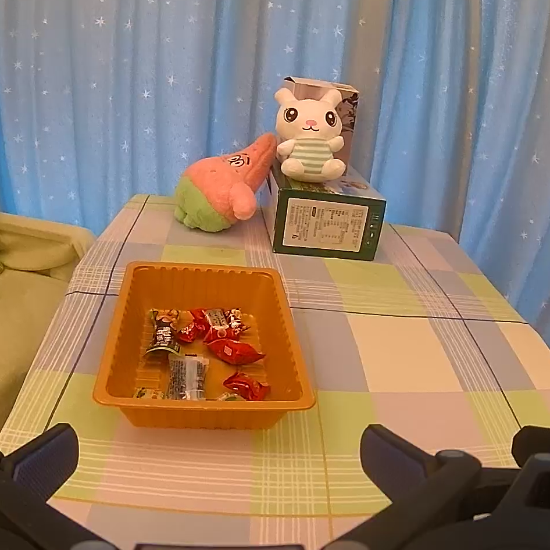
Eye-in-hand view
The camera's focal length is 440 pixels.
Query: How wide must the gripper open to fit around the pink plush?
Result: 20.6cm.
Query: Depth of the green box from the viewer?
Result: 76.4cm.
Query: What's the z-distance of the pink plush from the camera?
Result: 80.0cm.
